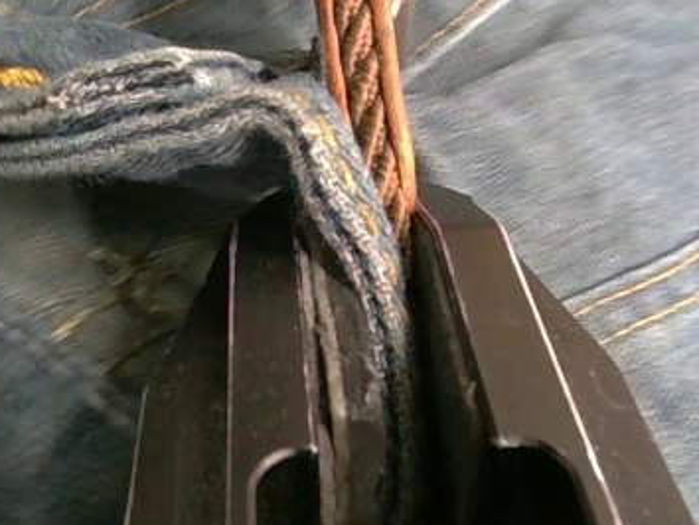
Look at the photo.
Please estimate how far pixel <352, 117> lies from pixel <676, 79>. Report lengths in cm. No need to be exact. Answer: Just about 9 centimetres.
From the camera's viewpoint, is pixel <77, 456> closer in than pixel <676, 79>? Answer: yes
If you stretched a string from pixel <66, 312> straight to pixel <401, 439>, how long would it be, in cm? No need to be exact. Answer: Just about 5 centimetres.
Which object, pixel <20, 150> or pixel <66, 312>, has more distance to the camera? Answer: The farther one is pixel <66, 312>.
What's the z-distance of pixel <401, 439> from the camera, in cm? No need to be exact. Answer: Maybe 7 centimetres.
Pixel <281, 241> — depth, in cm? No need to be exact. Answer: I'd estimate 7 centimetres.
